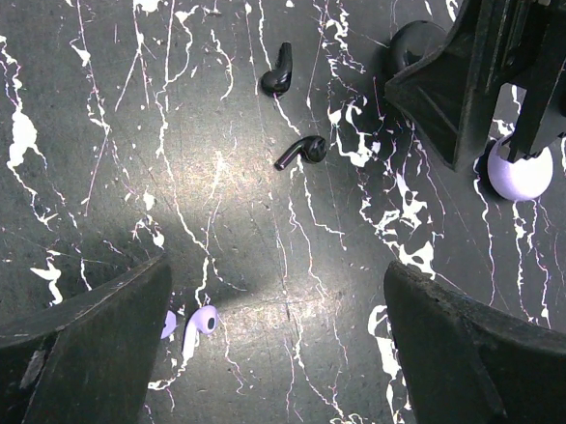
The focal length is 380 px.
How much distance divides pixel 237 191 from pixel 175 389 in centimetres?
11.8

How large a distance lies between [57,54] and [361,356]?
24.9 cm

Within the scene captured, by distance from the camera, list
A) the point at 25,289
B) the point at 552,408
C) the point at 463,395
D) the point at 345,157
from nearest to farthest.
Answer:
1. the point at 552,408
2. the point at 463,395
3. the point at 25,289
4. the point at 345,157

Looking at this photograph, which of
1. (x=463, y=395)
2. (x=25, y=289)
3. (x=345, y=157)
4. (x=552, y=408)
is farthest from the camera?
(x=345, y=157)

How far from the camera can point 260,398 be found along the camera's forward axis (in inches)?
8.82

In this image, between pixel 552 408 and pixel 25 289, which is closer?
pixel 552 408

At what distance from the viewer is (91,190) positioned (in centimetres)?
19.9

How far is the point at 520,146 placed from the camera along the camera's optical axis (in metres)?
0.18

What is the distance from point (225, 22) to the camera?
22.2 cm

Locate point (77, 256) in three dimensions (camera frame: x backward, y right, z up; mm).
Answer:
(-196, -108, -23)

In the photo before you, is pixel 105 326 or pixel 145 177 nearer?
pixel 105 326

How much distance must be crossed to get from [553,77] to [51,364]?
0.19 meters

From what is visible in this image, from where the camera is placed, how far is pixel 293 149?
0.23 meters

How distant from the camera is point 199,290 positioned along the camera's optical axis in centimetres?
21.5

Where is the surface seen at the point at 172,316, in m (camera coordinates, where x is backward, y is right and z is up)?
(-0.207, -0.061, -0.058)

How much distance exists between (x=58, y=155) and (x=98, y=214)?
1.41 inches

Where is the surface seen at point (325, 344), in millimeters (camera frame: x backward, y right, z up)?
(-237, 27, -84)

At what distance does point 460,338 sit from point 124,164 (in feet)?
0.59

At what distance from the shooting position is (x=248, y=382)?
222 millimetres

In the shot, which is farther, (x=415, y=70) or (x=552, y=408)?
(x=415, y=70)

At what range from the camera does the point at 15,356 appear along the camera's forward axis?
2.64 inches

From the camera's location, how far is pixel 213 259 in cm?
21.8

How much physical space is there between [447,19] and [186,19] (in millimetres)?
182
